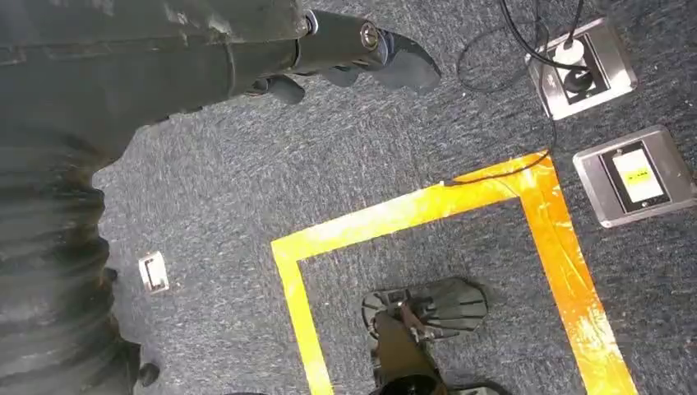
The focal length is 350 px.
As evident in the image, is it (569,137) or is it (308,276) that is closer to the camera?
(569,137)

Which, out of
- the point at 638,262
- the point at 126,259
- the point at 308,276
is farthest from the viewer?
the point at 126,259

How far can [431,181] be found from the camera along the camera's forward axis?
63.8 centimetres

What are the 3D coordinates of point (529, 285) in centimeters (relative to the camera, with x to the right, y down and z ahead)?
(28.8, 14.2, 57.6)

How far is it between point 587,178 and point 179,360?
109.4cm

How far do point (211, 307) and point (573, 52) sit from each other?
952mm

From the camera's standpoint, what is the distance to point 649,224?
50.2 centimetres

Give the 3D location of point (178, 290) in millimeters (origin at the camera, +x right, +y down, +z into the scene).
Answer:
(-492, 258, 980)

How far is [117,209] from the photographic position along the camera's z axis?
109.3 cm

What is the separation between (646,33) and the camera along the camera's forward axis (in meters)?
0.496

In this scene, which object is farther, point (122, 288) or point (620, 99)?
point (122, 288)

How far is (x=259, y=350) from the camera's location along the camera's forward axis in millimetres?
860

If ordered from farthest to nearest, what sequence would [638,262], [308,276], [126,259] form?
[126,259] → [308,276] → [638,262]

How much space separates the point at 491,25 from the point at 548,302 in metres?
0.463

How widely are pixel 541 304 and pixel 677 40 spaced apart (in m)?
0.424

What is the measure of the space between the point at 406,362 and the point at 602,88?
0.487 meters

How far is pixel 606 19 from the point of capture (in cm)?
51.5

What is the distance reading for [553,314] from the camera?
562mm

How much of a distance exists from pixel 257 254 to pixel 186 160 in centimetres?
33.4

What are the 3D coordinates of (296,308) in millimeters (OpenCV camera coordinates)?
(-132, 248, 799)

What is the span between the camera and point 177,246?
97.3cm

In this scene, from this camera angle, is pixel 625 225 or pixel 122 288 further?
pixel 122 288

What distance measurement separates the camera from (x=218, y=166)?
34.75 inches
